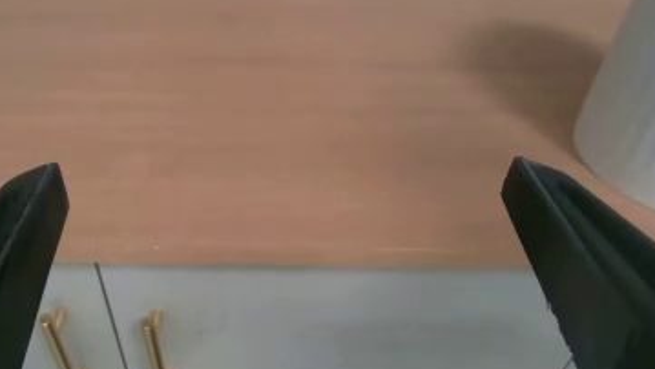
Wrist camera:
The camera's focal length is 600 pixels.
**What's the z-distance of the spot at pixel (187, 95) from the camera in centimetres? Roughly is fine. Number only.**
52

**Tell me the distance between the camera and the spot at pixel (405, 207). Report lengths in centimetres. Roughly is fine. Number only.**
42

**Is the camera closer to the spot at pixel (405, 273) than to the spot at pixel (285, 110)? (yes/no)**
yes

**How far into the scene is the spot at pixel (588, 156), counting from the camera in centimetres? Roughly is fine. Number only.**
48

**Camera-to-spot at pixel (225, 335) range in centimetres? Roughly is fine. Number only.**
46

